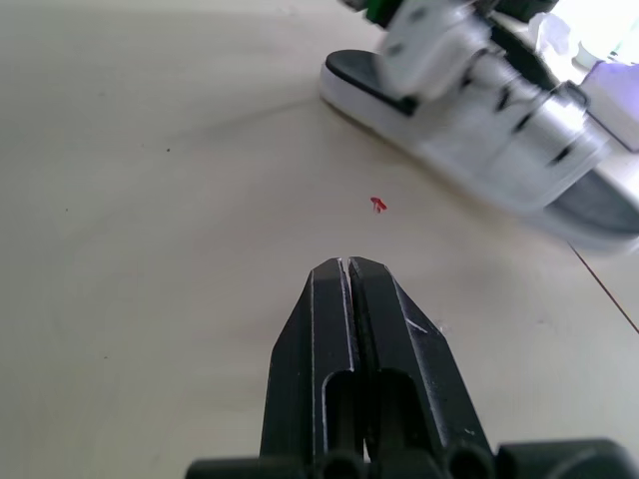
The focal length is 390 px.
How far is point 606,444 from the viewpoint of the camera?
51mm

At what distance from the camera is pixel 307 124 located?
0.811ft

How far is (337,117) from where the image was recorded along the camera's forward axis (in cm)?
25.7

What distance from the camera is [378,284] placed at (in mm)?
77

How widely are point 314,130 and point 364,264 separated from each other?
179mm

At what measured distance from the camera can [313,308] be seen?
0.074 metres

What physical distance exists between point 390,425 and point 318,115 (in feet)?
0.733

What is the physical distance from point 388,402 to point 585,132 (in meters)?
0.169

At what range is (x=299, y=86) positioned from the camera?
0.268 meters

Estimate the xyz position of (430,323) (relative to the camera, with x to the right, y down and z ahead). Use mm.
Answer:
(20, 15, 71)

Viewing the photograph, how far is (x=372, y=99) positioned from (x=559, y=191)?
11.4 centimetres

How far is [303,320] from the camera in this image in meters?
0.072

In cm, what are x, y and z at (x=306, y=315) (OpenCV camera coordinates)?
(-0.3, 1.4, 7.3)

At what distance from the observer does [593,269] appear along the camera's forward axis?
0.240m

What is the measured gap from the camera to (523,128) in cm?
17.4

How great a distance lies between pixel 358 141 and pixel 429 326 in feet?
0.636

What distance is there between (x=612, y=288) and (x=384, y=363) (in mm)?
242

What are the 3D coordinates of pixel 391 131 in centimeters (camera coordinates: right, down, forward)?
(4.2, -6.7, 23.5)
